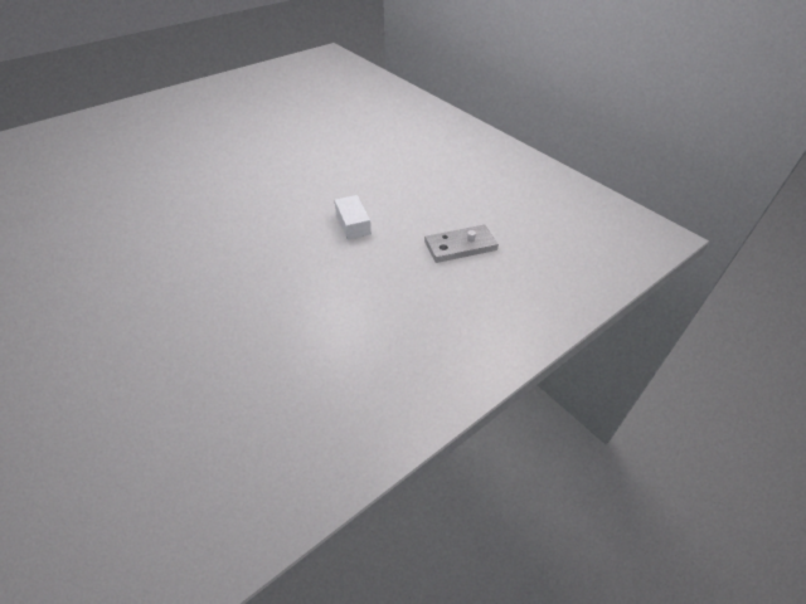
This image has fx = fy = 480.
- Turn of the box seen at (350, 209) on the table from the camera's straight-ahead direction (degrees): 20
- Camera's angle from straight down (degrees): 43
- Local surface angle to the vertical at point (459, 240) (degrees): 90
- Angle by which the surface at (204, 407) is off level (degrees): 0
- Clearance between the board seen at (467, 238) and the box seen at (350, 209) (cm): 8.8
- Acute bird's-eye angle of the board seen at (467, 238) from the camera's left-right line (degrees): 17
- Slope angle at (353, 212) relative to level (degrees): 0
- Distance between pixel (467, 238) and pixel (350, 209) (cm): 19.5
